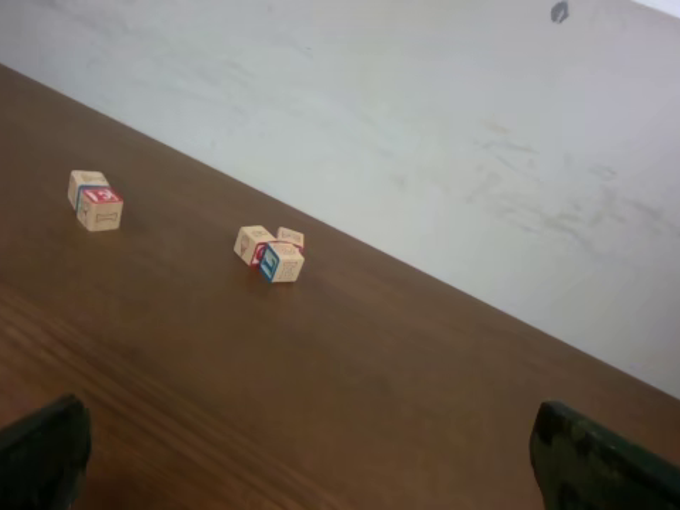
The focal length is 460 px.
1. Which sits in front relative to the camera, the surface at [207, 449] or the surface at [652, 342]?
the surface at [207, 449]
2. Please verify whether the lens is less than 10 in from the surface at [605, 271].
no
3. Could you estimate how far the surface at [149, 224] is from the camera?
18.4 in
4. Which of these two is further from the camera: the surface at [183, 282], the surface at [75, 140]?
the surface at [75, 140]
5. please estimate depth for the surface at [473, 129]
22.5 in
6. From the surface at [207, 449], how far is the surface at [605, 271]?
20.8 in
